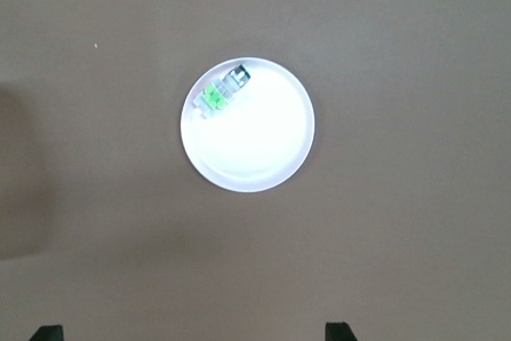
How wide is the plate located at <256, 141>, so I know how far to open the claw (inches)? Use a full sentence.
The span of the plate located at <256, 141> from edge to edge is 7.3 in.
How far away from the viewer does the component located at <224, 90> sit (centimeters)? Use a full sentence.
The component located at <224, 90> appears at a camera distance of 59.4 cm.
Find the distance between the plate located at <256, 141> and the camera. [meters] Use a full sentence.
The plate located at <256, 141> is at a depth of 0.629 m.
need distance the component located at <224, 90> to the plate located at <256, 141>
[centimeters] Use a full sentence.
In the real scene, the component located at <224, 90> and the plate located at <256, 141> are separated by 8.7 cm, point to point.
